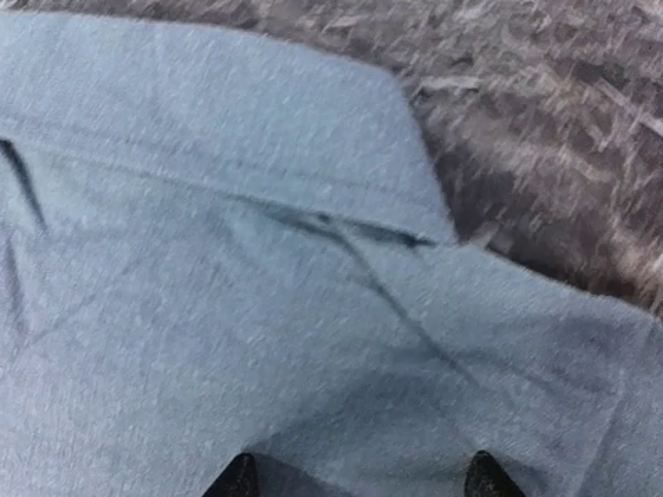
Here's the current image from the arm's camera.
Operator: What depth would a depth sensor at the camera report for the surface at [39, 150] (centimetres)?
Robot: 11.0
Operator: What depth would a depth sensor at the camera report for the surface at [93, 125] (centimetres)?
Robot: 10.9
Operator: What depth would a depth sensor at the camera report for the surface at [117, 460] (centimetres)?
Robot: 9.6
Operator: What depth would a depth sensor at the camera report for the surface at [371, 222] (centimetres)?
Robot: 10.2
